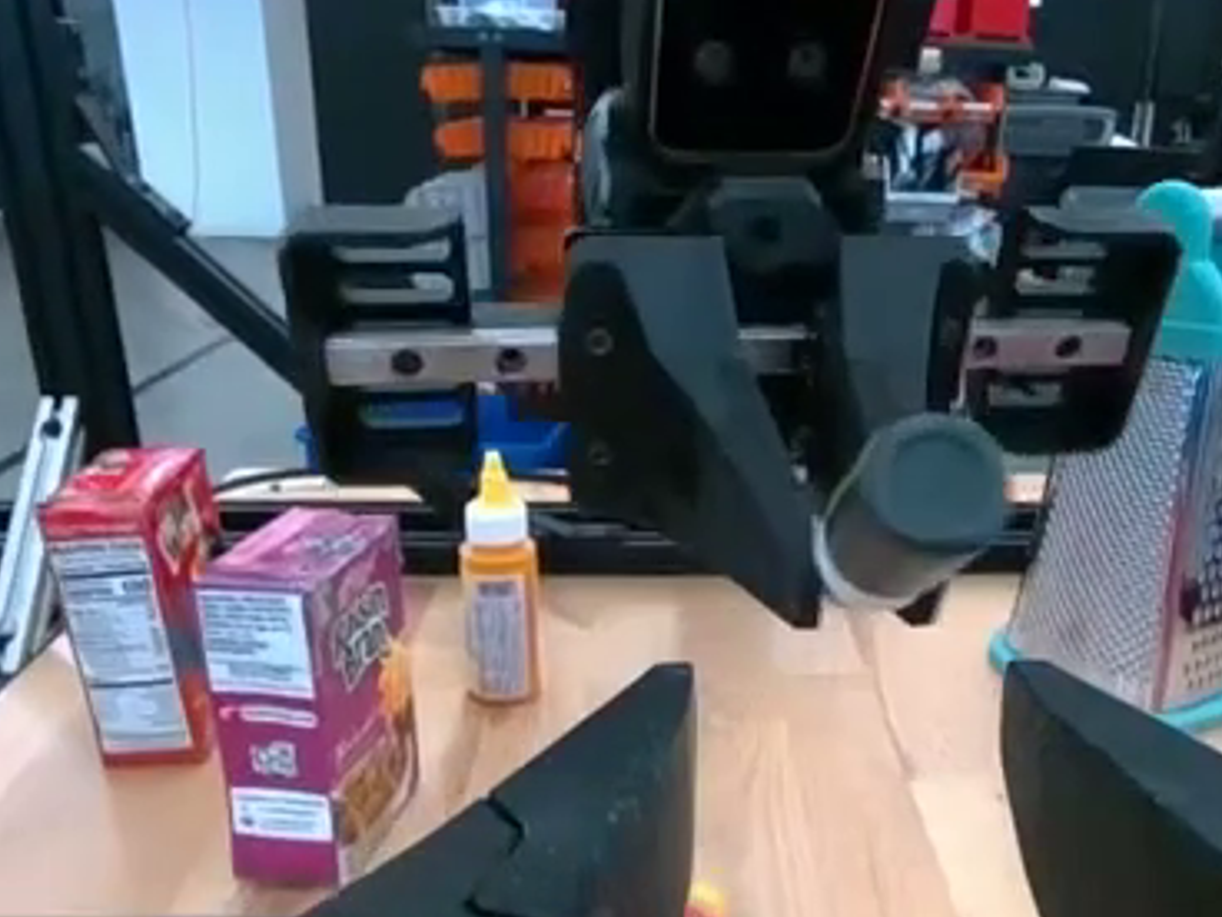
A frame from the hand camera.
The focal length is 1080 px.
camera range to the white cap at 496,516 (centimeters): 48.4
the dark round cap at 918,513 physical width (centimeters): 1.8
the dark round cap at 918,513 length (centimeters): 2.6
